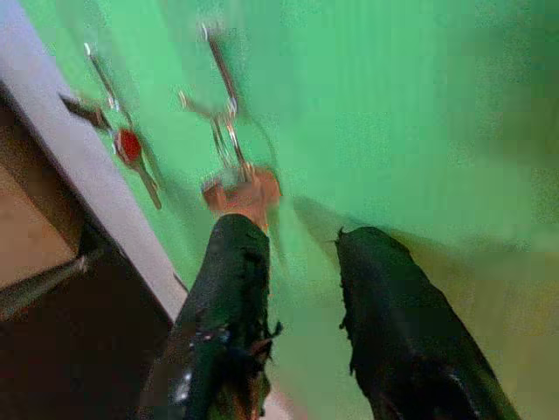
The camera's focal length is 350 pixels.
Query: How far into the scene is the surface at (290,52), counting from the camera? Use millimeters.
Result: The depth is 83 millimetres.
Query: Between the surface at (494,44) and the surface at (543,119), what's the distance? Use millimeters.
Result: ~14 millimetres
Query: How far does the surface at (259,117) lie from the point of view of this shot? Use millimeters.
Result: The camera is 105 millimetres from the surface at (259,117).
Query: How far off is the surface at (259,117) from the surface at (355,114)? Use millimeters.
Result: Roughly 35 millimetres.
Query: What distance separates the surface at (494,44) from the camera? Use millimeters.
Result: Depth: 53 millimetres.
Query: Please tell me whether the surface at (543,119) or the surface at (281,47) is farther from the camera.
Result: the surface at (281,47)
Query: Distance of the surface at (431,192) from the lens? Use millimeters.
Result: About 75 millimetres.
